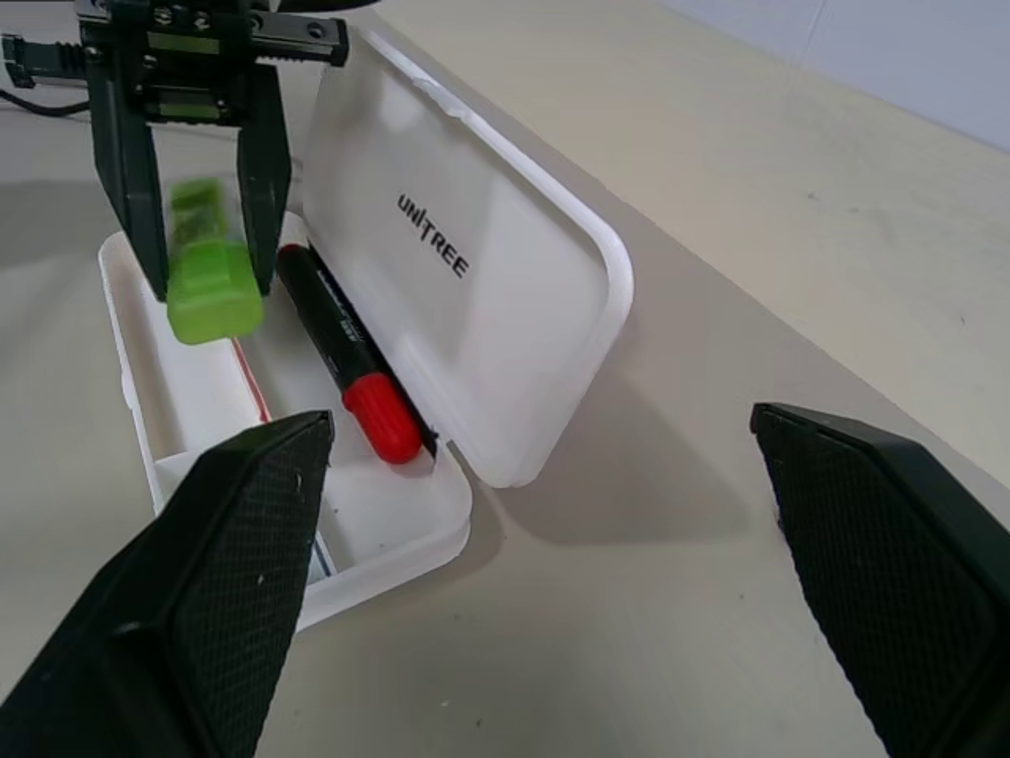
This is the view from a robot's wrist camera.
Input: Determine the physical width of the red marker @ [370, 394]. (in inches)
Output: 0.7 in.
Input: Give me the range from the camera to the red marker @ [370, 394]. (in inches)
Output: 8.2 in.
